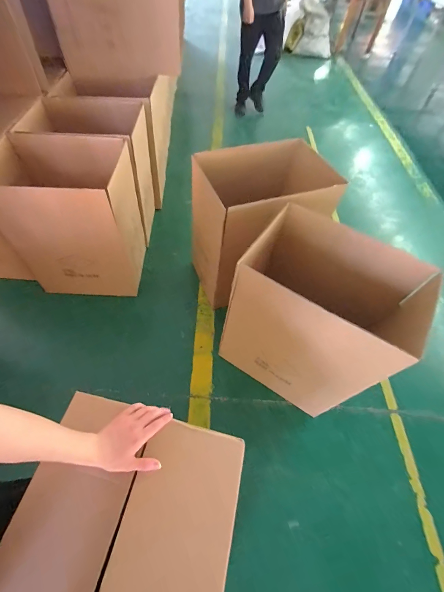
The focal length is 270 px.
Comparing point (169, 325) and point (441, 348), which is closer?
point (169, 325)

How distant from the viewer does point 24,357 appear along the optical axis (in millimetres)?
1442

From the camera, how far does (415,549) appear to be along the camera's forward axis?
1.036 metres

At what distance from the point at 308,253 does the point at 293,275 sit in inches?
4.35

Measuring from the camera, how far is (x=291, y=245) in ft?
3.868

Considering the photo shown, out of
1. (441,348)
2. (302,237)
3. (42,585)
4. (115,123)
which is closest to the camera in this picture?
(42,585)

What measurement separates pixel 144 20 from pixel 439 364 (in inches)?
110.50

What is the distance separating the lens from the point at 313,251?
1.162 m

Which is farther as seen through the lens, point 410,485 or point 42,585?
point 410,485

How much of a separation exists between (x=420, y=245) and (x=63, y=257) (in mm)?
2594

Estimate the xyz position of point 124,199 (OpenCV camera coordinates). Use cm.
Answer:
(-55.1, -53.3, 151.1)

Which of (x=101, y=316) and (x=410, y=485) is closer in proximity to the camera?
(x=410, y=485)

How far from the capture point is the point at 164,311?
167.2 centimetres

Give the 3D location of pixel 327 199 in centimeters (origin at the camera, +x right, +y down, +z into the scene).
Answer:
(41.2, -37.9, 115.2)

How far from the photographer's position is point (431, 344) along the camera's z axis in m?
1.997

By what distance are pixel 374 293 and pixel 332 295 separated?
149 millimetres

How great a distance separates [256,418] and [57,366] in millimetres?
1121

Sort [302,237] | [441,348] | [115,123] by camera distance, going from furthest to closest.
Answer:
[441,348], [115,123], [302,237]

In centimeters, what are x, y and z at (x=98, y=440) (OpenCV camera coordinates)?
(-23.3, 27.2, 48.4)

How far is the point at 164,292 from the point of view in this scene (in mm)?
1711

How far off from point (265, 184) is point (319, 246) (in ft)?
1.567

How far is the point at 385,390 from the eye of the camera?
1.493 m

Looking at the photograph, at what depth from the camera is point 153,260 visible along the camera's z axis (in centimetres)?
176.9
